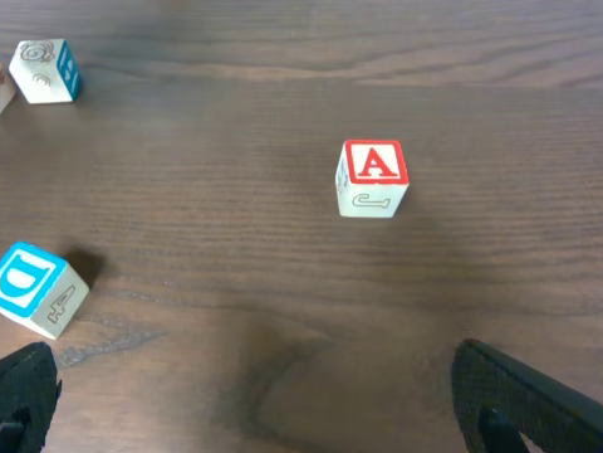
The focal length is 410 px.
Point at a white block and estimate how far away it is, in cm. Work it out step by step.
Pixel: (43, 67)
Endpoints: (12, 73), (78, 69)
Apparent size = √((78 - 12)² + (73 - 69)²) = 66 px
True size ≈ 4.1 cm
Depth = focal length · true size / apparent size = 410 · 4.1 / 66 = 25.5 cm
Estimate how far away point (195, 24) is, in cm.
32.3
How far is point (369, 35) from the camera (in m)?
0.31
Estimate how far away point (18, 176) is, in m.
0.24
